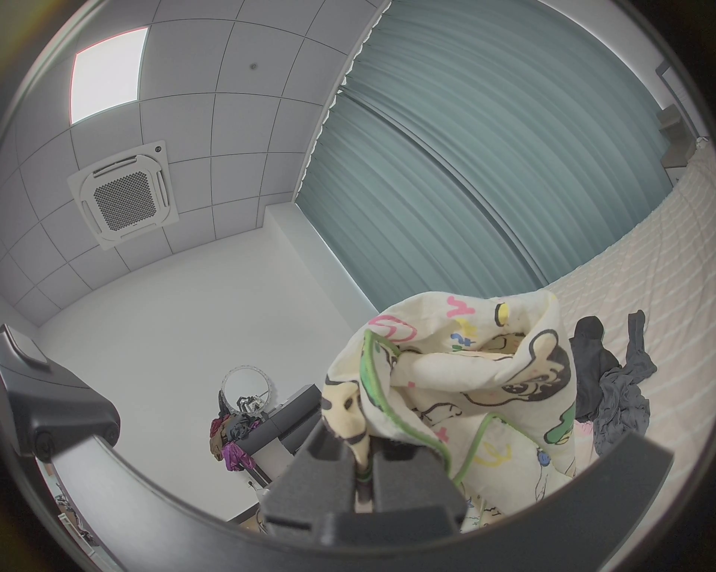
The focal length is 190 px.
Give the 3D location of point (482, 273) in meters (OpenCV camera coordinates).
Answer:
(0.990, -0.105, 1.362)

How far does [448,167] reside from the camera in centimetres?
119.5

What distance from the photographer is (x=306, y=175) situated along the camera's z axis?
2.270 m

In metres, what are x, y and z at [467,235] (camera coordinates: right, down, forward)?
(0.843, -0.391, 1.334)

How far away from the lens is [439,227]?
146.4 cm

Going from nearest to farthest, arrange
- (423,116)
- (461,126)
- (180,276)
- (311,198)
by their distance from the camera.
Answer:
(461,126)
(423,116)
(180,276)
(311,198)

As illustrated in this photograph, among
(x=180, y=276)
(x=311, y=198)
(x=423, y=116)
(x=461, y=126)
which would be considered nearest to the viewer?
(x=461, y=126)

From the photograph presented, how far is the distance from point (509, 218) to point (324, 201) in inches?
76.64

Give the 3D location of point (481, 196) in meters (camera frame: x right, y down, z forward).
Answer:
(0.879, -0.636, 1.137)

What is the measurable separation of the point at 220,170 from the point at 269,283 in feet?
4.557

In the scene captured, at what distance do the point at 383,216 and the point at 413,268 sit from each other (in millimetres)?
568

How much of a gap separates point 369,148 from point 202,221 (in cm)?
198.8

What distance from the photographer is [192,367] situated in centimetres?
142.8

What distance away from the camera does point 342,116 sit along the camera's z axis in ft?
5.155

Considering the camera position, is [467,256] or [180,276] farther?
[180,276]

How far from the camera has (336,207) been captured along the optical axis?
2.143 metres

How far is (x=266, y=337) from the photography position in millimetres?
1930

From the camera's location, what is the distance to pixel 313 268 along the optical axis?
7.283ft

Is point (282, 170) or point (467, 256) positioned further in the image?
point (282, 170)

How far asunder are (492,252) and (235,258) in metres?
2.735

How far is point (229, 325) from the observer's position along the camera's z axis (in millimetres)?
1803

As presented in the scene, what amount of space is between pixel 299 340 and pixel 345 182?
1808 mm

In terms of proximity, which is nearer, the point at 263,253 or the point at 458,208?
the point at 458,208
